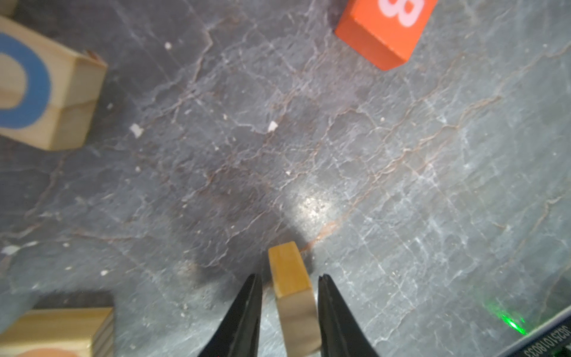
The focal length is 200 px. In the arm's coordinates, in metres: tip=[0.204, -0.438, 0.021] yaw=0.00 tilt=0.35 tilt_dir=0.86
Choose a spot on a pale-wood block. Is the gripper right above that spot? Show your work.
Pale-wood block: pixel (287, 262)
Going straight down, the gripper lands at: (288, 286)
Gap right in the image ≈ -0.001 m
Gap up in the image ≈ 0.014 m
Image right, in the arm's axes = (cos(yaw), sin(yaw)) = (cos(0.00), sin(0.00)) = (1.000, 0.000)
Image up, in the arm's axes = (-sin(yaw), cos(yaw)) = (0.000, 1.000)
Move = gap right · image right + gap up · image up = -0.001 · (1.000, 0.000) + 0.014 · (0.000, 1.000) = (-0.001, 0.014) m
Target = tip + move = (0.204, -0.438) + (-0.001, 0.014) = (0.203, -0.424) m
Distance to move = √((-0.001)² + 0.014²) = 0.014 m
Lined up (within 0.02 m)? 0.014 < 0.02, so yes
